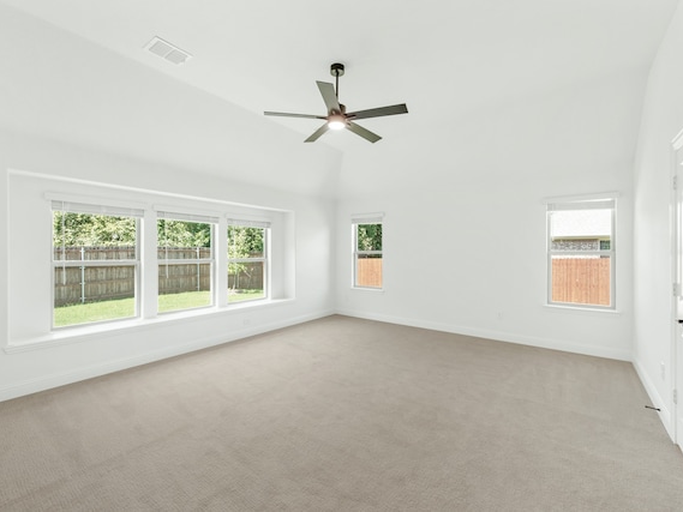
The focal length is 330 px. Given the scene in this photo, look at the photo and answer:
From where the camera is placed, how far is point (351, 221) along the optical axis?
6.87 meters

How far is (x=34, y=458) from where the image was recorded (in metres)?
2.21

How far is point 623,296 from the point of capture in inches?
166

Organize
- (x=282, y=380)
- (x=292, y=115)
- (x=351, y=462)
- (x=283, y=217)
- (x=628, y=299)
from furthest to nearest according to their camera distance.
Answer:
(x=283, y=217) > (x=628, y=299) > (x=282, y=380) > (x=292, y=115) > (x=351, y=462)

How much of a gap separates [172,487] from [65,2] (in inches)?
129

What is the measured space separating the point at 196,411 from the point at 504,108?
15.5ft

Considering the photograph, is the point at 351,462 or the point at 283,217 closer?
the point at 351,462

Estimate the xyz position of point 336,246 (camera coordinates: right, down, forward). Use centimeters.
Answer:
(-10, -20, 709)

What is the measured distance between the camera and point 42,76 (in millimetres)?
2788

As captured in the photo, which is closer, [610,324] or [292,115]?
[292,115]

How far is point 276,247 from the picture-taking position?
634cm

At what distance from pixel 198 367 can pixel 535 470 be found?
136 inches

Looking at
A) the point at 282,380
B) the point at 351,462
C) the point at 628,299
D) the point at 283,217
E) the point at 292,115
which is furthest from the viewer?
the point at 283,217

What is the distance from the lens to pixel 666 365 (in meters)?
2.61

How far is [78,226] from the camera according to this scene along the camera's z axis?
3.85m

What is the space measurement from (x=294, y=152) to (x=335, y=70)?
222 centimetres

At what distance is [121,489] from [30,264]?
279 centimetres

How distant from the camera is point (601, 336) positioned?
14.2 ft

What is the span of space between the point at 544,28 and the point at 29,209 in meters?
5.05

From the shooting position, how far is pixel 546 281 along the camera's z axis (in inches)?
188

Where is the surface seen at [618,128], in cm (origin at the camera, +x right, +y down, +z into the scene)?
(322, -148, 385)

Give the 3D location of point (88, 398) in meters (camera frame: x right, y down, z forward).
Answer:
(-2.37, 1.34, 3.10)

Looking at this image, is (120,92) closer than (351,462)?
No
